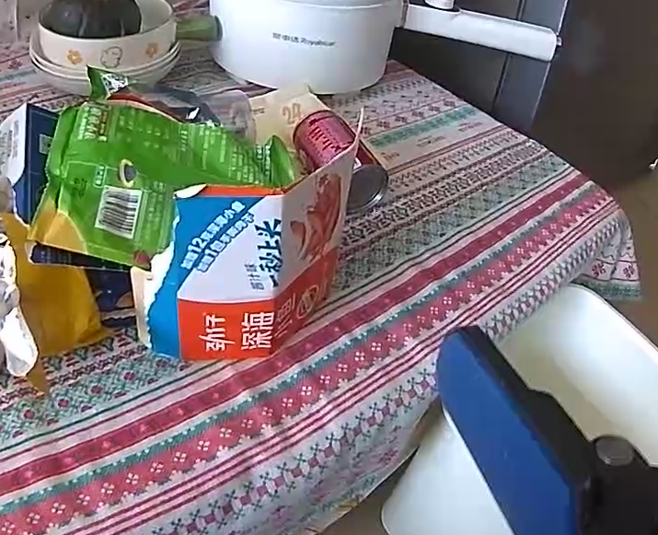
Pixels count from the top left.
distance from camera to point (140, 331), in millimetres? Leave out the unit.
339
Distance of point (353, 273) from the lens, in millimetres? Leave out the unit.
420
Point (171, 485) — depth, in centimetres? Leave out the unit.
28
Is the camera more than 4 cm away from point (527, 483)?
Yep.
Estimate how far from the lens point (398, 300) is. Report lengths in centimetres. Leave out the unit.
41
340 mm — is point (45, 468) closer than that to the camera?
Yep.
